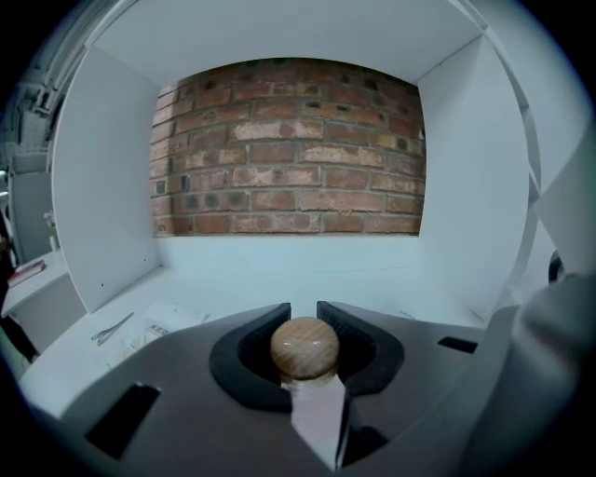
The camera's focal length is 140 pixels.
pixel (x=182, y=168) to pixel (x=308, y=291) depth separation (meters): 0.05
